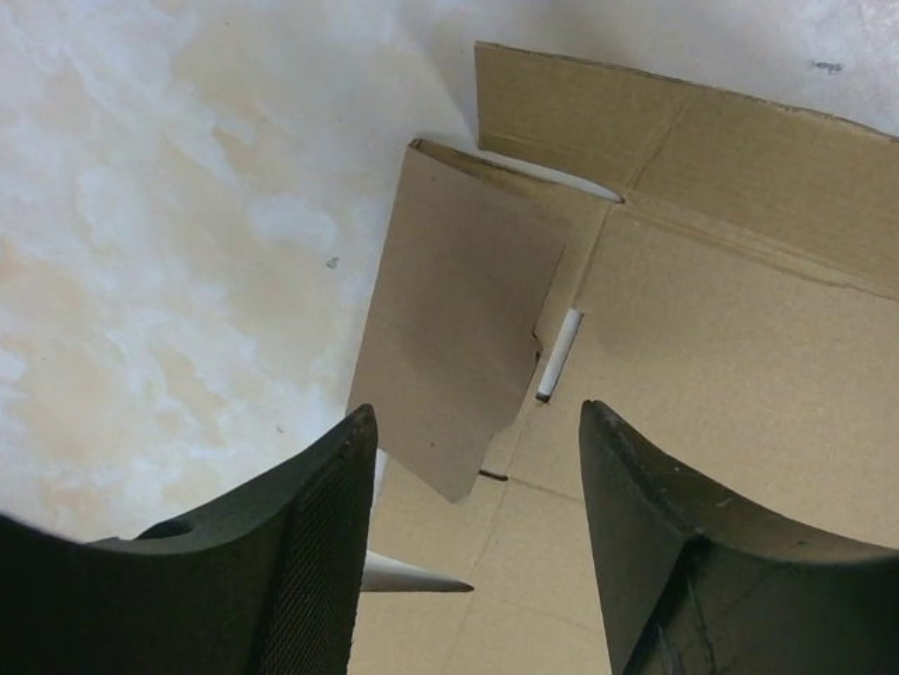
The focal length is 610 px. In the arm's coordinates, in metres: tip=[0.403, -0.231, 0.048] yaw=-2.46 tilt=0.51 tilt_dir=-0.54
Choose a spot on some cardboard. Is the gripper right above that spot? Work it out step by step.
Cardboard: pixel (812, 281)
Going straight down, the gripper lands at: (499, 372)
Gap right in the picture ≈ 0.079 m
Gap up in the picture ≈ 0.030 m
Picture right, in the arm's axes = (cos(yaw), sin(yaw)) = (cos(-2.46), sin(-2.46)) = (-0.777, -0.630)
Picture up, in the arm's axes = (-sin(yaw), cos(yaw)) = (0.630, -0.777)
Move = gap right × picture right + gap up × picture up = 0.079 × (-0.777, -0.630) + 0.030 × (0.630, -0.777) = (-0.042, -0.073) m
New position = tip + move = (0.403, -0.231) + (-0.042, -0.073) = (0.361, -0.304) m
Length of the move = √((-0.042)² + (-0.073)²) = 0.084 m
Lined up (within 0.02 m)? 0.084 ≥ 0.02, so no
